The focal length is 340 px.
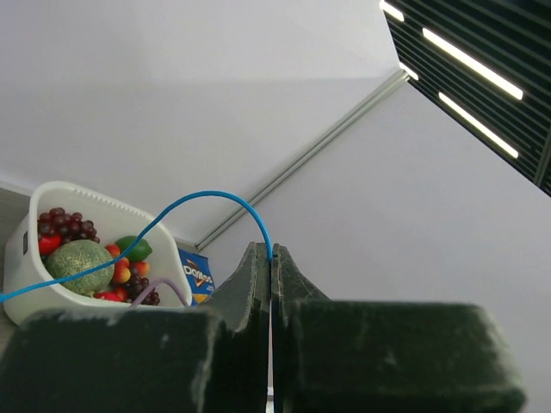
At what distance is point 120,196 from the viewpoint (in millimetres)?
951

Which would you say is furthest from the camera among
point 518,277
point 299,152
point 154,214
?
point 299,152

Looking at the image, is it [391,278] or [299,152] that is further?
[299,152]

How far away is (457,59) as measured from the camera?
9.818 feet

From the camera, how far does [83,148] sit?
79.1 centimetres

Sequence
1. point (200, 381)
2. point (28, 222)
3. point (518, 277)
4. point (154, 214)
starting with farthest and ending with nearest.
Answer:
point (154, 214) → point (518, 277) → point (28, 222) → point (200, 381)

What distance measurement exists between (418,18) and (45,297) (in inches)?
143.04

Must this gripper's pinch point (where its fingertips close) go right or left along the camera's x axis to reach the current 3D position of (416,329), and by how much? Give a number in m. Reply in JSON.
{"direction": "right", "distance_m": 0.017}

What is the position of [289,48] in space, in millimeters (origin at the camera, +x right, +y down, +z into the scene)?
(34, -404, 850)

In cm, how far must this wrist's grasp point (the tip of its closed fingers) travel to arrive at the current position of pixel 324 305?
11.5

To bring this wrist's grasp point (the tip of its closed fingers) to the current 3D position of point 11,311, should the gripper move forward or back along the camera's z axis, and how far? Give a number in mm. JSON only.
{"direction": "forward", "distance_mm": 409}

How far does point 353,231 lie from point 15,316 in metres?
0.817

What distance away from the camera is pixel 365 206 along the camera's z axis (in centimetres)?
102.4

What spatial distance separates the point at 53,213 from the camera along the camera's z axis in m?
0.658

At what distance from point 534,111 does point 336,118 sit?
2.375 metres

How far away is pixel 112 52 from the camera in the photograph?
2.195 feet

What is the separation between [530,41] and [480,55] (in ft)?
1.681

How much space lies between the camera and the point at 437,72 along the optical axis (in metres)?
3.389

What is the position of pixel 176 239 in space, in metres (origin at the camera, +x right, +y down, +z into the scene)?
(-0.351, 0.110, 1.183)

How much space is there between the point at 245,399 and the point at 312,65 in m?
0.961

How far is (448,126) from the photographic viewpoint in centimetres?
97.7

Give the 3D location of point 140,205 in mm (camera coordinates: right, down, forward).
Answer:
(-406, -9, 1008)

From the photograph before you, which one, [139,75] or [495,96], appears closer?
[139,75]

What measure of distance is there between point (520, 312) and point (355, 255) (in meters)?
0.411

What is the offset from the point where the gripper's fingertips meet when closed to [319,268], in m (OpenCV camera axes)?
(0.136, 0.166, 0.882)

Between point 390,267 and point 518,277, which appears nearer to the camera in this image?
point 518,277

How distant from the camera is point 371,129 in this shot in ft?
3.602
